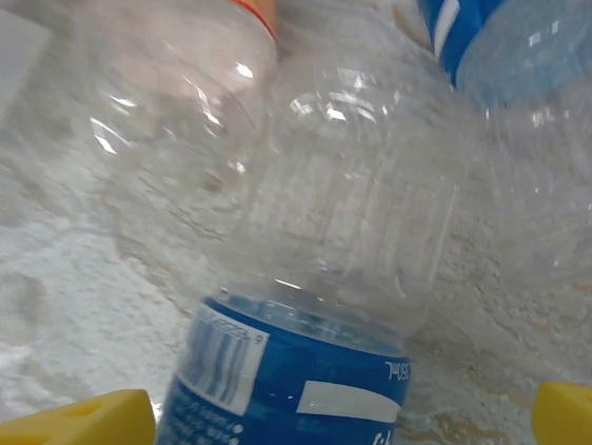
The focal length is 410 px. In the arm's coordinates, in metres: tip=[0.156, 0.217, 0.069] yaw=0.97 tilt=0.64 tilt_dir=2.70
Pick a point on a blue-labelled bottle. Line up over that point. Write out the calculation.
Blue-labelled bottle: pixel (284, 419)
Spot straight below the gripper: (343, 406)
Error right in the image ≈ -0.011 m
Error up in the image ≈ -0.002 m
Image right, in the arm's axes = (cos(yaw), sin(yaw)) = (cos(0.97), sin(0.97)) = (0.565, 0.825)
Image up, in the arm's axes = (-sin(yaw), cos(yaw)) = (-0.825, 0.565)
Move = error right × image right + error up × image up = -0.011 × (0.565, 0.825) + (-0.002) × (-0.825, 0.565) = (-0.005, -0.010) m
Goal = tip + move = (0.156, 0.217) + (-0.005, -0.010) = (0.151, 0.207) m
Distance to move = √((-0.005)² + (-0.010)²) = 0.011 m
Already lined up (within 0.02 m)? 0.011 < 0.02, so yes
